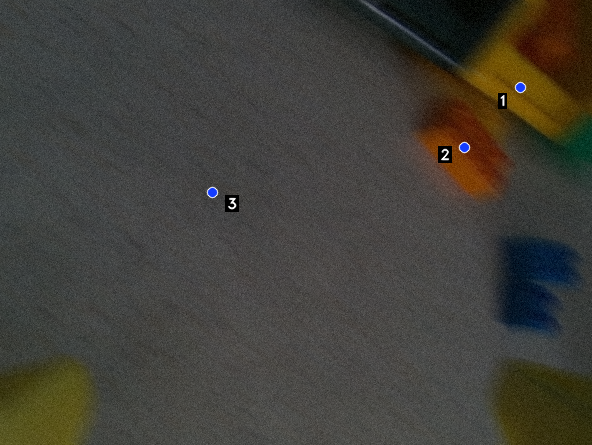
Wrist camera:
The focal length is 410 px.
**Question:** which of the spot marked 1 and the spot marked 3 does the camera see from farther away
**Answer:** the spot marked 1

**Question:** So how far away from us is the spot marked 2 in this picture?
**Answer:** 25.9 cm

